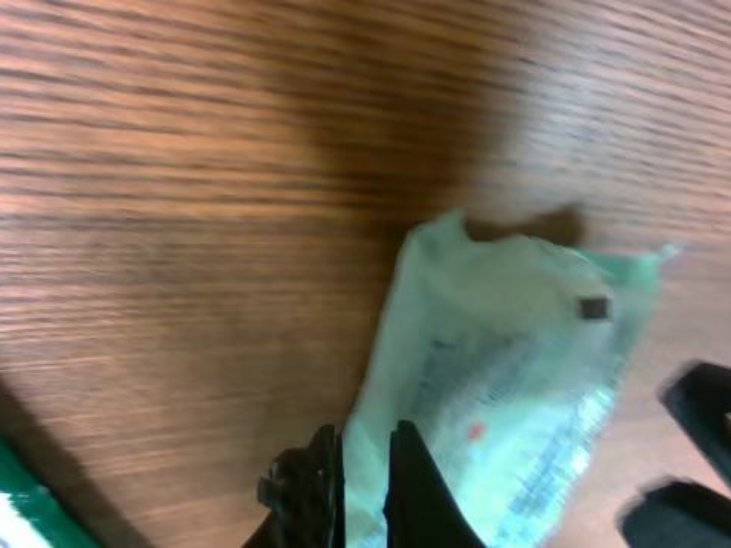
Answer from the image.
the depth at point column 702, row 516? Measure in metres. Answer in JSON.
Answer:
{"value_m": 0.082}
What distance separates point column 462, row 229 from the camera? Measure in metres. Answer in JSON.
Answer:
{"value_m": 0.113}
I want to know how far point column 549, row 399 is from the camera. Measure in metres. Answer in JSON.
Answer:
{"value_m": 0.109}
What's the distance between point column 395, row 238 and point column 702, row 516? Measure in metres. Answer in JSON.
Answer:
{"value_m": 0.076}
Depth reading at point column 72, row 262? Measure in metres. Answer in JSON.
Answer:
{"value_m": 0.087}
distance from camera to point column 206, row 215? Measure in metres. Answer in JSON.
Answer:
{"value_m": 0.092}
